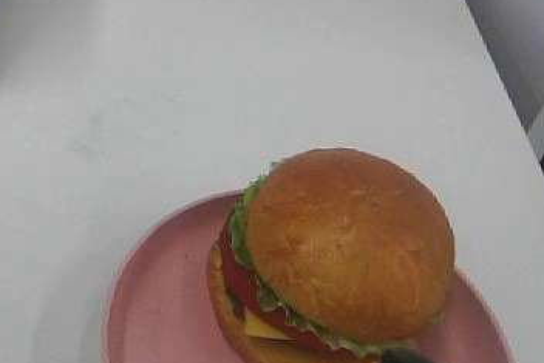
[INFO] object width the burger @ (334, 252): 11.4 centimeters
[INFO] depth to the burger @ (334, 252): 32.7 centimeters
